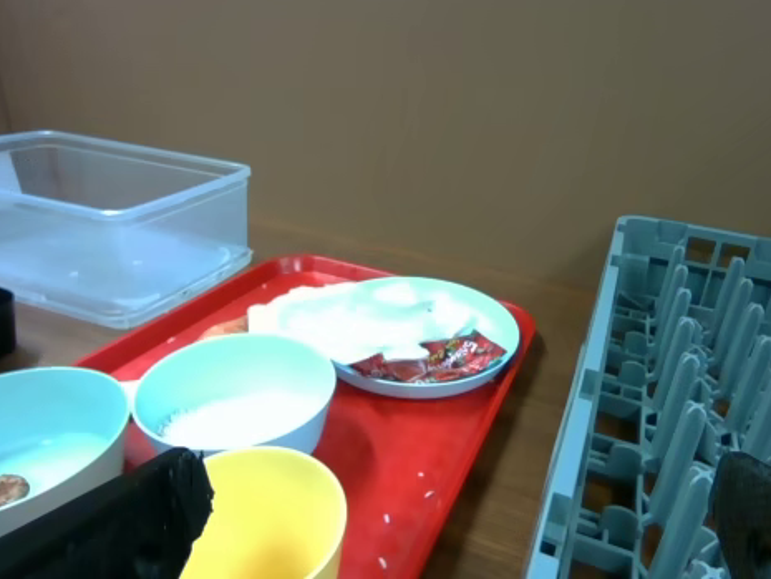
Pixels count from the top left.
Q: how far forward must the claw go to be level with the red tray @ 398,448
(A) 0.33 metres
(B) 0.21 metres
A: (B) 0.21 metres
Q: Right or left: which way to slide the gripper toward the red tray @ 398,448?
(A) left
(B) right
A: (A) left
